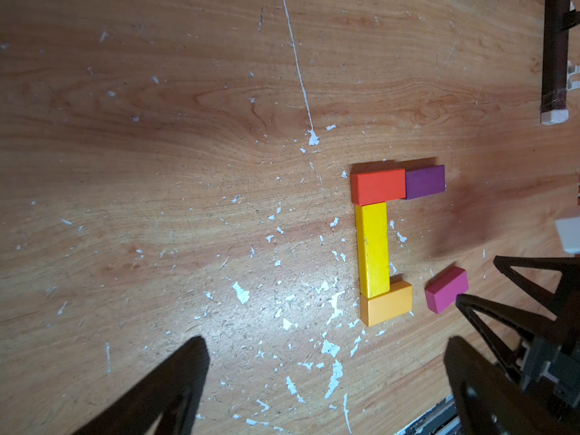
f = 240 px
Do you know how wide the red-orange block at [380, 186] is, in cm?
2.8 cm.
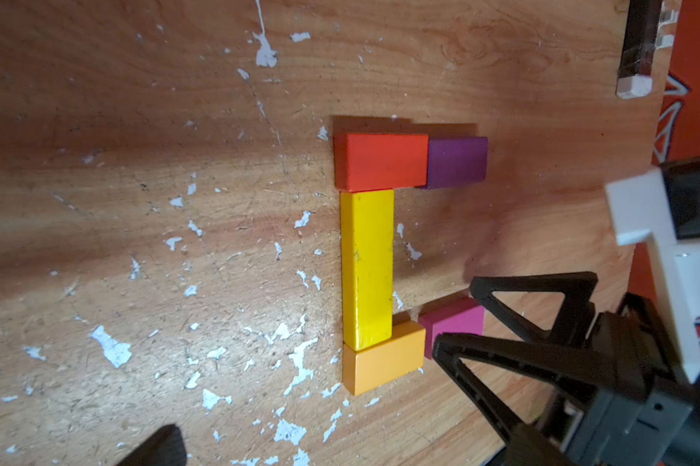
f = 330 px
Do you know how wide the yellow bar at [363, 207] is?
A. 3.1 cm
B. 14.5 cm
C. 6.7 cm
A
